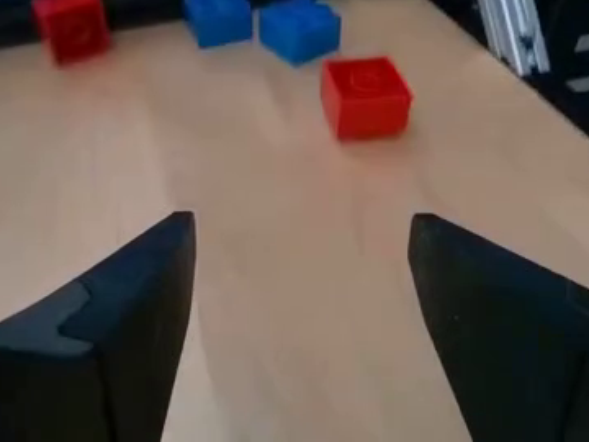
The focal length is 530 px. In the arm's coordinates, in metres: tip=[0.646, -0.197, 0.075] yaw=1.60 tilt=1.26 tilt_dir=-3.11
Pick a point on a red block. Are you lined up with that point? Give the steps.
Red block: pixel (365, 90)
Going straight down, the gripper lands at: (296, 403)
Error right in the picture: about 0.036 m
Error up in the picture: about 0.119 m
Picture right, in the arm's axes = (cos(yaw), sin(yaw)) = (cos(1.60), sin(1.60)) = (-0.029, 1.000)
Picture up, in the arm's axes = (-sin(yaw), cos(yaw)) = (-1.000, -0.029)
Move = error right * picture right + error up * picture up = 0.036 * (-0.029, 1.000) + 0.119 * (-1.000, -0.029) = (-0.120, 0.033) m
Target = tip + move = (0.646, -0.197) + (-0.120, 0.033) = (0.526, -0.164) m
Distance to move = sqrt((-0.120)^2 + 0.033^2) = 0.124 m
Lined up (within 0.02 m)? 0.124 >= 0.02, so no
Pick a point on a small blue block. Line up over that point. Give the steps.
Small blue block: pixel (220, 15)
Going straight down, the gripper lands at: (296, 403)
Error right in the picture: about -0.029 m
Error up in the picture: about 0.196 m
Picture right, in the arm's axes = (cos(yaw), sin(yaw)) = (cos(1.60), sin(1.60)) = (-0.029, 1.000)
Picture up, in the arm's axes = (-sin(yaw), cos(yaw)) = (-1.000, -0.029)
Move = error right * picture right + error up * picture up = -0.029 * (-0.029, 1.000) + 0.196 * (-1.000, -0.029) = (-0.195, -0.035) m
Target = tip + move = (0.646, -0.197) + (-0.195, -0.035) = (0.451, -0.232) m
Distance to move = sqrt((-0.195)^2 + (-0.035)^2) = 0.198 m
Lined up already (within 0.02 m)? 0.198 >= 0.02, so no
